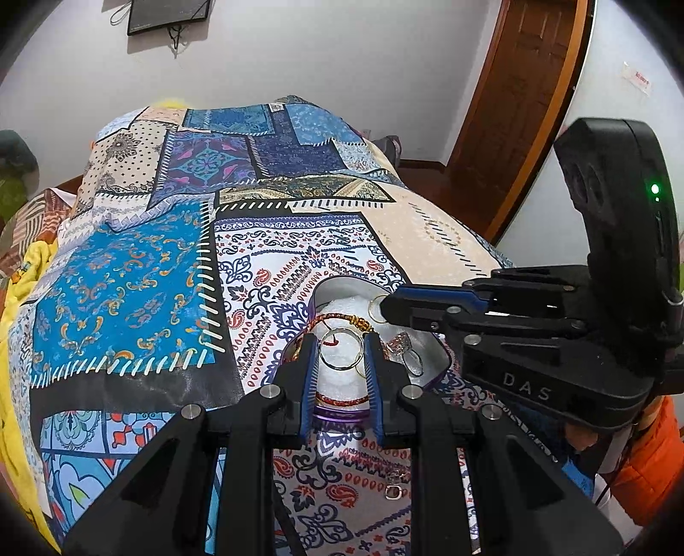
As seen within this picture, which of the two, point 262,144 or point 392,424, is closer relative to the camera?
point 392,424

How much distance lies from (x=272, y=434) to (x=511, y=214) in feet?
4.399

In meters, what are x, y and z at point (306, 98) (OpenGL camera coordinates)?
(-0.208, 1.017, -1.250)

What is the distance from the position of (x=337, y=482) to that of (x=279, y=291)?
142 millimetres

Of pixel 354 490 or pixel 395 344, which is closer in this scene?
pixel 354 490

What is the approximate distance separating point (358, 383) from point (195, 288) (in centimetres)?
14.4

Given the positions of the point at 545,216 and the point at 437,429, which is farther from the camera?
the point at 545,216

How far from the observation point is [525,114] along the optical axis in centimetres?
120.0

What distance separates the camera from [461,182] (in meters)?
1.930

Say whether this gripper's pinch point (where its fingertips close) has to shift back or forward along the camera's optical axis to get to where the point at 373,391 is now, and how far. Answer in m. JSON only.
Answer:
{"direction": "back", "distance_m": 0.044}

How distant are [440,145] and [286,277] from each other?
2.272 m

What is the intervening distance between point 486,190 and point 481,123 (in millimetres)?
544

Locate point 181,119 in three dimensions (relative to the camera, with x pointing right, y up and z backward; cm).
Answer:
(-42.8, 41.4, -50.9)

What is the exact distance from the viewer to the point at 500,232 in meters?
1.136

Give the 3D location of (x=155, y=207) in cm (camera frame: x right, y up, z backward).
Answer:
(-28.6, 10.4, -31.7)

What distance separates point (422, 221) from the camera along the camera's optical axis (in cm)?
34.4

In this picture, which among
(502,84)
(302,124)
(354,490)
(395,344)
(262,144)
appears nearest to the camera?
(354,490)

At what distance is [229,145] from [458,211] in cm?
166.8

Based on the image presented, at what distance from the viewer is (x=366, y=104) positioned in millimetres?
1435

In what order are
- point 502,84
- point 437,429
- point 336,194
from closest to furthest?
point 437,429 → point 336,194 → point 502,84

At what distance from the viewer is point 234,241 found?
0.746 ft

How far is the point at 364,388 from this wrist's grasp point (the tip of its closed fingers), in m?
0.033

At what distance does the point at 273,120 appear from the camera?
2.059 ft

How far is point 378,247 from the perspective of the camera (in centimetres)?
27.9

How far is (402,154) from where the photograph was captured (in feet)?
6.214

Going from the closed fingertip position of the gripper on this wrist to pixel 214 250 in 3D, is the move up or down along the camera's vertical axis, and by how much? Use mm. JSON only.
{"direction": "up", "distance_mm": 57}

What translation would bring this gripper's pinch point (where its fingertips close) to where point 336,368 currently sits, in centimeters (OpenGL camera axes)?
(-0.3, -1.9, -1.5)
